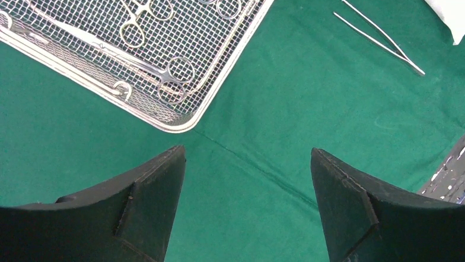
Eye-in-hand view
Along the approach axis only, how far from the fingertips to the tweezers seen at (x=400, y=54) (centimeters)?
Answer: Along where the gripper points, the separation between its tips and the tweezers seen at (x=400, y=54) is 17.5 cm.
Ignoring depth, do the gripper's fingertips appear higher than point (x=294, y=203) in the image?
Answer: Yes.
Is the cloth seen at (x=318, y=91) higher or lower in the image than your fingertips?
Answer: In the image, the cloth seen at (x=318, y=91) appears higher than the fingertips.
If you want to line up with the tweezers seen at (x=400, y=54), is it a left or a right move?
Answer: To grasp the tweezers seen at (x=400, y=54), the jaws have to slide right.
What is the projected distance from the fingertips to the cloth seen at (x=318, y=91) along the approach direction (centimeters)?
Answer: Along the tool axis, the cloth seen at (x=318, y=91) sits beyond the tool tip by 14.2 cm.
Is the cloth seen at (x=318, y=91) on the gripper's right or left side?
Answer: Relative to the end effector, the cloth seen at (x=318, y=91) falls on the right.
